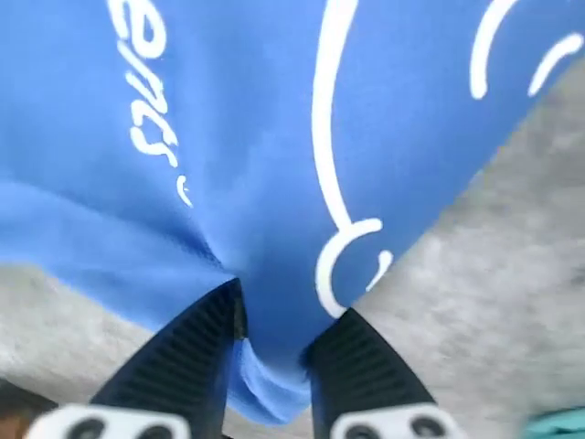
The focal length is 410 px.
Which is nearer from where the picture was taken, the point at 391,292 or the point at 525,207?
the point at 525,207

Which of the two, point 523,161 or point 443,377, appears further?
point 443,377

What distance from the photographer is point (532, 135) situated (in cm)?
11.5

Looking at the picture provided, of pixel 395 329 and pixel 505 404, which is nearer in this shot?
pixel 395 329

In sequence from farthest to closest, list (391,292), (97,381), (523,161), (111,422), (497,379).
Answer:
1. (97,381)
2. (497,379)
3. (391,292)
4. (523,161)
5. (111,422)

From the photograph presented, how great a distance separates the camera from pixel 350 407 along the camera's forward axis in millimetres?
82

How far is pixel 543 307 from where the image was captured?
6.15 inches

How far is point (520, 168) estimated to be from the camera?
122mm

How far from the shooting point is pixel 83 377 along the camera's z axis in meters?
0.23

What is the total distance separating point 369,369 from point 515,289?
0.291ft

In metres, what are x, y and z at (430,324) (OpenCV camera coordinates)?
(0.053, 0.043, 0.169)

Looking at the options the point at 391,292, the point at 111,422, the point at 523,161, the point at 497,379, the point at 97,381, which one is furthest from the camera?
the point at 97,381

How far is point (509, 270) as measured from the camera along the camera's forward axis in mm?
147

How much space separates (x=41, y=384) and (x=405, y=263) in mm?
220

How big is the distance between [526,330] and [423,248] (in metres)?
0.06

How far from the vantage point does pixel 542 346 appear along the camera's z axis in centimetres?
17.0

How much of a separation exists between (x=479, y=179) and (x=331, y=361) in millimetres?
72

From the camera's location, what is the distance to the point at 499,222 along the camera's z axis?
13.5 cm

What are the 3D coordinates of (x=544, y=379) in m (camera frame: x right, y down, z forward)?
(0.107, 0.070, 0.183)

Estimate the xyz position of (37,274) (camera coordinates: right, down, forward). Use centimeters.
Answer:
(-11.3, 2.3, 17.6)

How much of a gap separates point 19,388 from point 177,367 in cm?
21.5

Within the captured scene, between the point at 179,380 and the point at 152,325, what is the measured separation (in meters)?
0.09

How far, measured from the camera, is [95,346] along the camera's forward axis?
20.6 centimetres
